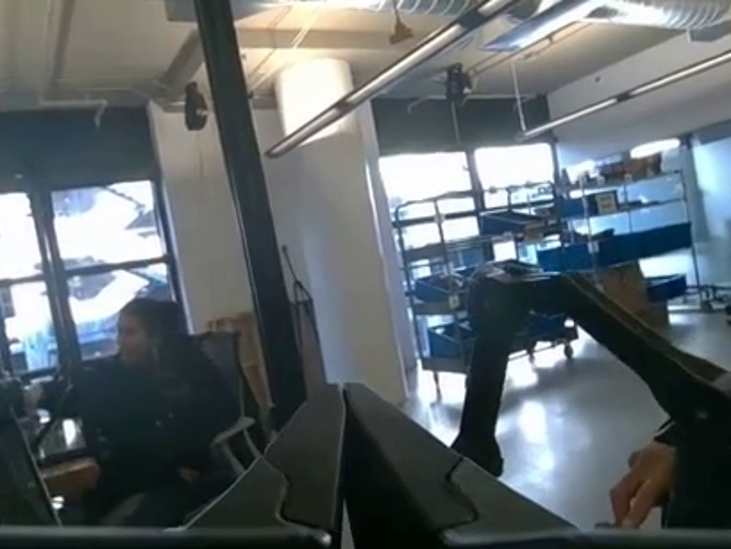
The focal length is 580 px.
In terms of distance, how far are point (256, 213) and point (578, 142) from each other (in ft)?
19.75

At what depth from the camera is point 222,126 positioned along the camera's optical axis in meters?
0.68

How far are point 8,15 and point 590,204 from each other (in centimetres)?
503.8

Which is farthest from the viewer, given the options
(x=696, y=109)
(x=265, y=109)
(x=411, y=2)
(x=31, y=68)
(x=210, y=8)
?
(x=696, y=109)

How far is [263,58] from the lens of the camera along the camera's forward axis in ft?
14.52

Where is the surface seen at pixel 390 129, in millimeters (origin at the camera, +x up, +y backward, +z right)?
(1329, -5461, 209)

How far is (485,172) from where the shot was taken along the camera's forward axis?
5.75 metres

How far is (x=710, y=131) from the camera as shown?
216.61 inches

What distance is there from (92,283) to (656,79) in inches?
206.04

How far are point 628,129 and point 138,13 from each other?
4.58 meters

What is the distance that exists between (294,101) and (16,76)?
2031mm

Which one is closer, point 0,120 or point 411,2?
point 411,2

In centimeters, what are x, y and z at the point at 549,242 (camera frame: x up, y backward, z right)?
(29.9, -577.5, 172.6)

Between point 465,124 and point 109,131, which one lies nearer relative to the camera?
point 109,131

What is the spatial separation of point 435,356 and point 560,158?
8.074 ft

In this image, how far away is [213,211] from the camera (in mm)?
4664

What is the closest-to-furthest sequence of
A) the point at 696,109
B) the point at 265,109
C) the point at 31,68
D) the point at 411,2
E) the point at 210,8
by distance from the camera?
1. the point at 210,8
2. the point at 411,2
3. the point at 31,68
4. the point at 265,109
5. the point at 696,109

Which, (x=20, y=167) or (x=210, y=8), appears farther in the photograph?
(x=20, y=167)

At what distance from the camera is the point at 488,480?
70 mm

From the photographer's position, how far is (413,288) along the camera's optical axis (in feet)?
17.13

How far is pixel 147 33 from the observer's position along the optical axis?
3.80m

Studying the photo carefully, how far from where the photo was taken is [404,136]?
18.080 feet

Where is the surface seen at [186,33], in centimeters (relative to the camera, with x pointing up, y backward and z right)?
(166.7, -393.7, -124.0)
